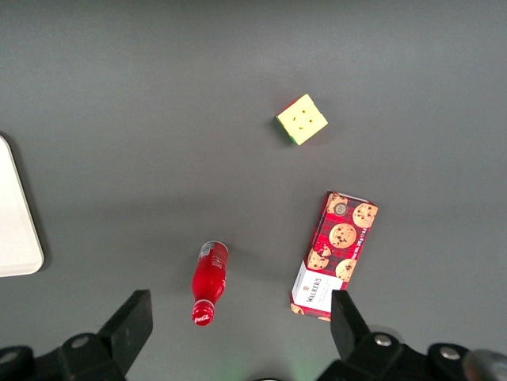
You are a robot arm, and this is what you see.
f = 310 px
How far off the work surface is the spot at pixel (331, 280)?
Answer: 0.039 metres
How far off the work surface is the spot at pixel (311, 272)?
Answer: 0.037 metres
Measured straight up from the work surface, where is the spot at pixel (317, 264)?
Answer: 0.037 metres
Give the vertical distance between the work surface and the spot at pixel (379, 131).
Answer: 0.000 metres
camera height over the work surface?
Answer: 0.533 metres
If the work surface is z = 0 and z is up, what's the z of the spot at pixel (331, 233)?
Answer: 0.038 metres
